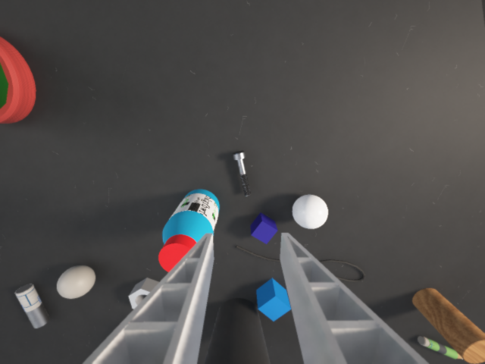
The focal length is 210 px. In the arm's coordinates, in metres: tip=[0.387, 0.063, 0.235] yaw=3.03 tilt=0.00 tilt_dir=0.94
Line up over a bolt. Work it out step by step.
Bolt: pixel (242, 170)
Going straight down, the gripper lands at: (244, 175)
Offset right in the image ~ -0.003 m
Offset up in the image ~ 0.007 m
Image right, in the arm's axes = (cos(yaw), sin(yaw)) = (cos(3.03), sin(3.03)) = (-0.994, 0.111)
Image up, in the arm's axes = (-sin(yaw), cos(yaw)) = (-0.111, -0.994)
Move = offset right * image right + offset up * image up = -0.003 * (-0.994, 0.111) + 0.007 * (-0.111, -0.994) = (0.002, -0.007) m
Goal = tip + move = (0.387, 0.063) + (0.002, -0.007) = (0.389, 0.056) m
Length of the move = sqrt(0.002**2 + (-0.007)**2) = 0.007 m
Lined up before moving (within 0.02 m)? 0.007 < 0.02, so yes
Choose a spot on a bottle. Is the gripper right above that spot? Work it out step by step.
Bottle: pixel (188, 226)
Going straight down, the gripper lands at: (244, 175)
Offset right in the image ~ -0.049 m
Offset up in the image ~ -0.027 m
Image right, in the arm's axes = (cos(yaw), sin(yaw)) = (cos(3.03), sin(3.03)) = (-0.994, 0.111)
Image up, in the arm's axes = (-sin(yaw), cos(yaw)) = (-0.111, -0.994)
Move = offset right * image right + offset up * image up = -0.049 * (-0.994, 0.111) + (-0.027) * (-0.111, -0.994) = (0.052, 0.021) m
Goal = tip + move = (0.387, 0.063) + (0.052, 0.021) = (0.439, 0.084) m
Length of the move = sqrt(0.052**2 + 0.021**2) = 0.056 m
Lined up (within 0.02 m)? 0.056 >= 0.02, so no
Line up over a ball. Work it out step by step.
Ball: pixel (310, 211)
Going straight down, the gripper lands at: (244, 175)
Offset right in the image ~ 0.072 m
Offset up in the image ~ -0.034 m
Image right, in the arm's axes = (cos(yaw), sin(yaw)) = (cos(3.03), sin(3.03)) = (-0.994, 0.111)
Image up, in the arm's axes = (-sin(yaw), cos(yaw)) = (-0.111, -0.994)
Move = offset right * image right + offset up * image up = 0.072 * (-0.994, 0.111) + (-0.034) * (-0.111, -0.994) = (-0.068, 0.042) m
Goal = tip + move = (0.387, 0.063) + (-0.068, 0.042) = (0.319, 0.105) m
Length of the move = sqrt((-0.068)**2 + 0.042**2) = 0.080 m
Lined up before moving (within 0.02 m)? 0.080 >= 0.02, so no
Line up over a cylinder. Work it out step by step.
Cylinder: pixel (451, 324)
Going straight down, the gripper lands at: (244, 175)
Offset right in the image ~ 0.259 m
Offset up in the image ~ -0.182 m
Image right, in the arm's axes = (cos(yaw), sin(yaw)) = (cos(3.03), sin(3.03)) = (-0.994, 0.111)
Image up, in the arm's axes = (-sin(yaw), cos(yaw)) = (-0.111, -0.994)
Move = offset right * image right + offset up * image up = 0.259 * (-0.994, 0.111) + (-0.182) * (-0.111, -0.994) = (-0.237, 0.210) m
Goal = tip + move = (0.387, 0.063) + (-0.237, 0.210) = (0.150, 0.273) m
Length of the move = sqrt((-0.237)**2 + 0.210**2) = 0.317 m
Lined up before moving (within 0.02 m)? 0.317 >= 0.02, so no
